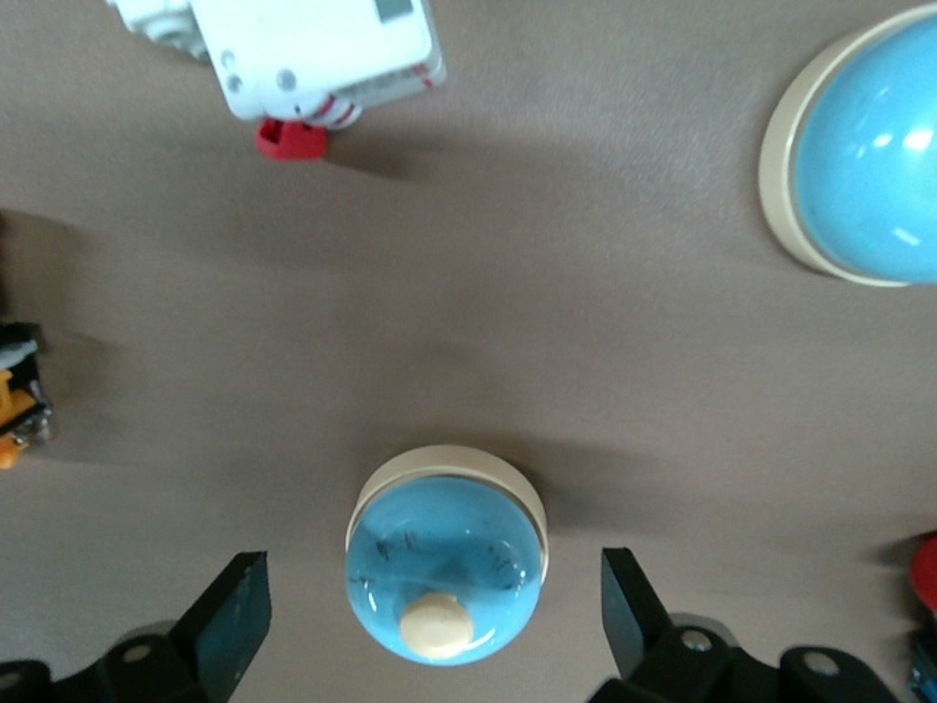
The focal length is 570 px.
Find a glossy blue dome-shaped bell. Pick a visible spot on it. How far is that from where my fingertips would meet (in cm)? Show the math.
Where the fingertips would meet: pixel (434, 560), depth ≈ 16.4 cm
Glossy blue dome-shaped bell: pixel (447, 530), depth ≈ 15.2 cm
Forward = object depth - fingertip depth = 15.2 - 16.4 = -1.2 cm
Right of the fingertips ≈ 0.4 cm
Down from the fingertips ≈ -1.2 cm
Total distance = sqrt(forward^2 + right^2 + down^2) = sqrt((-1.2)^2 + 0.4^2 + (-1.2)^2) = 1.7 cm
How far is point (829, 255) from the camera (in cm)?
13.7
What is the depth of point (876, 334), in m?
0.158
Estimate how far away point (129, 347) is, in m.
0.171
